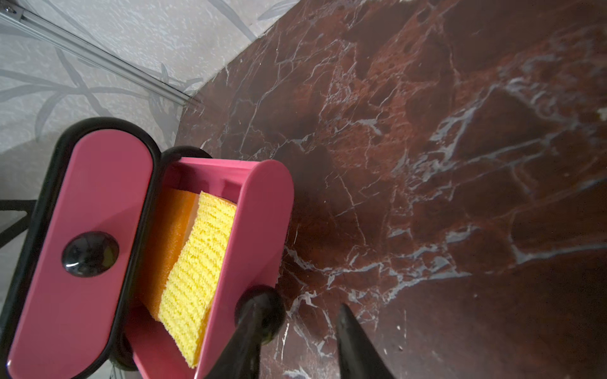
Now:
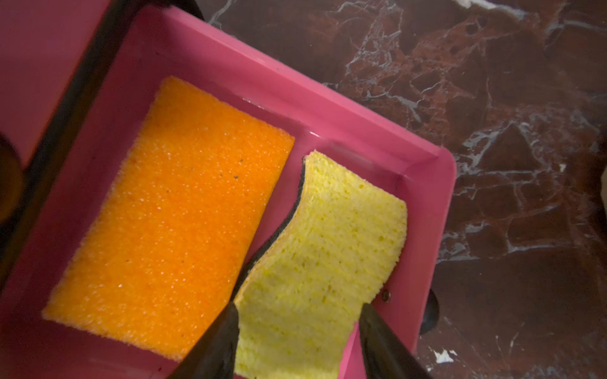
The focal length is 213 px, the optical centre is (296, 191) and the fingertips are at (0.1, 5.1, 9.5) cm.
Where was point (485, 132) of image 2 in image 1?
[456, 115]
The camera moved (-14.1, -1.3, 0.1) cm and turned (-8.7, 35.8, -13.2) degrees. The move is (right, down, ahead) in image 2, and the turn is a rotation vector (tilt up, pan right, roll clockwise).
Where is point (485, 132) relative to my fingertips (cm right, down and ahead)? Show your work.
Same point in image 1: (456, 115)
Lens distortion: small
Without the rotation = (456, 115) rotated by (8.7, -35.8, 13.2) degrees = (317, 116)
Shift in x = 317 - 485 = -168 px
Pixels from centre = 317 - 296 = 21 px
Depth = (focal length × move right - pixels from centre × move ahead) / shift = (213 × (-14.1) - 21 × 0.1) / (-168) = (-3003.3 - 2.1) / (-168) = -3005.4 / (-168) = 17.9 cm
Right of the camera ≈ 15.9 cm
Down from the camera ≈ -4.6 cm
From the fingertips = (right, down, depth) - fingertips = (15.9, -4.6, 17.9) - (0.1, 5.1, 9.5) = (15.8, -9.7, 8.4) cm
Would closing now pinch that exact spot? no
